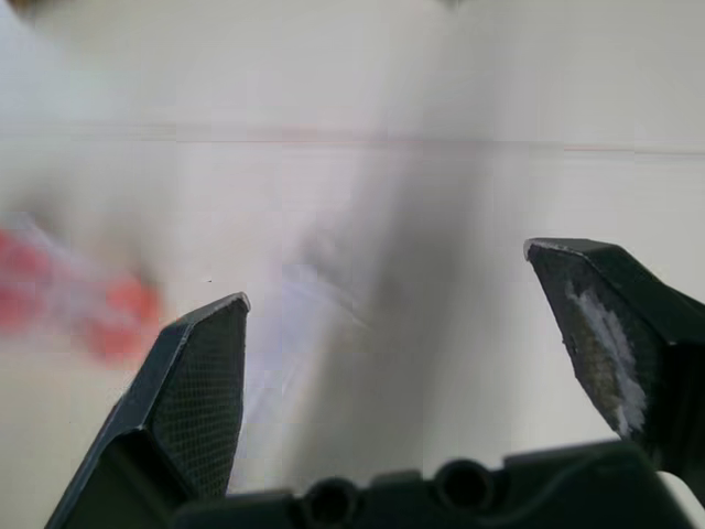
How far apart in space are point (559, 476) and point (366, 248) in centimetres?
22.1

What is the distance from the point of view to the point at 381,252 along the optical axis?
0.26 meters

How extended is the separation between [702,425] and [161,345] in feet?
0.27

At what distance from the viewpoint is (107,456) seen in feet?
0.19

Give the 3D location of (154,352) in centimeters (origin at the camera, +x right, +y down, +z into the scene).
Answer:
(-3.2, 1.4, 7.2)

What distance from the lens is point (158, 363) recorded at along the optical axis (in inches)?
2.73

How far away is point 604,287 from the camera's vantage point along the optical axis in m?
0.07

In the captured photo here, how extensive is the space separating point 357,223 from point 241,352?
0.19m

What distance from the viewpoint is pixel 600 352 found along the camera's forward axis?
7.3 cm

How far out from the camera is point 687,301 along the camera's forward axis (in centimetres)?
6.3

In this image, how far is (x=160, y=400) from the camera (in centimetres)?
6.3

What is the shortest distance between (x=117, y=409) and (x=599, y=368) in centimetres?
7.8

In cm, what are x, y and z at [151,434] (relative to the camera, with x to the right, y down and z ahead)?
(-2.7, 2.4, 6.0)

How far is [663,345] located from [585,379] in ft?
0.08

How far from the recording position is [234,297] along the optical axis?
0.10 metres

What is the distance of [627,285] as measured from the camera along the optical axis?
0.220ft

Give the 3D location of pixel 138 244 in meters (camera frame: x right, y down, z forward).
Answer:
(-0.149, -0.015, 0.309)

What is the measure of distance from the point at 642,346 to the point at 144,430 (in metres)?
0.07
